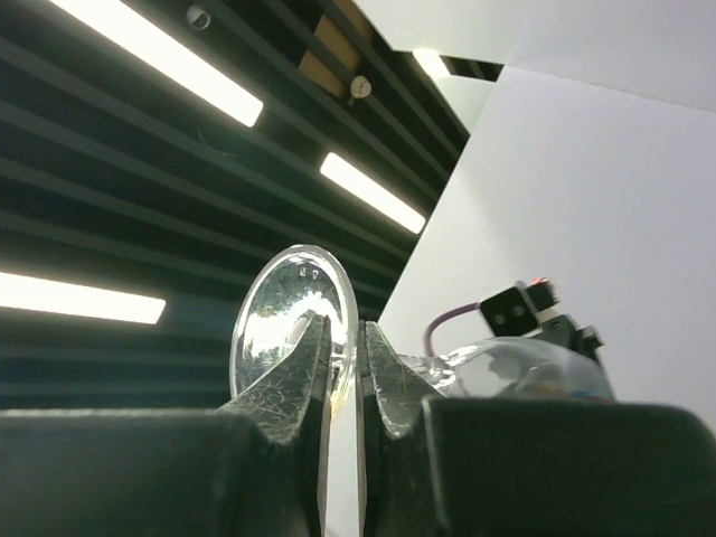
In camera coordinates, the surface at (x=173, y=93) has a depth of 1.56 m.
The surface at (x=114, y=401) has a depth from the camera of 1.97 m.
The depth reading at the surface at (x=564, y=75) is 0.87 m.
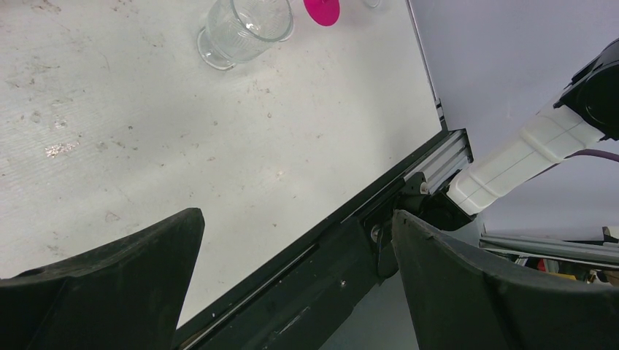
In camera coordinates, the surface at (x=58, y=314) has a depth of 0.06 m.
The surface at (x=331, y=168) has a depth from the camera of 0.50 m.
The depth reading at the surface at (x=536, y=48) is 0.58 m.
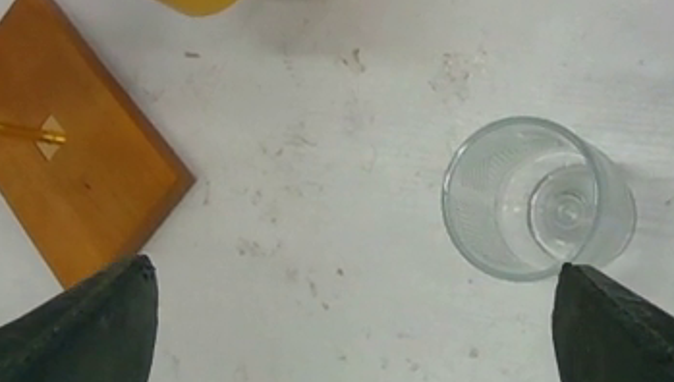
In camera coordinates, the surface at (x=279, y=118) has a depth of 0.53 m.
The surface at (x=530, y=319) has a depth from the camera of 0.45 m.
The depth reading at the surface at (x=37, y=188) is 0.60 m.
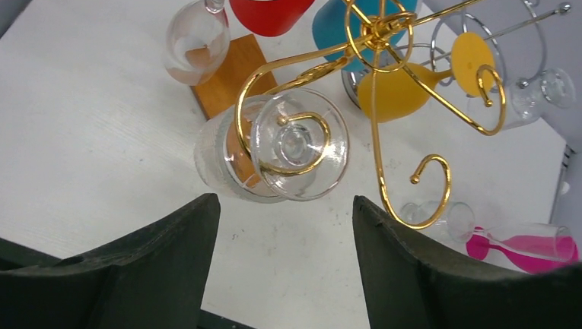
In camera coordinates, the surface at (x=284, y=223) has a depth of 0.52 m.
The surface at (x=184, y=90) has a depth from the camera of 0.47 m.
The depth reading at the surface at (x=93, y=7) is 0.43 m.
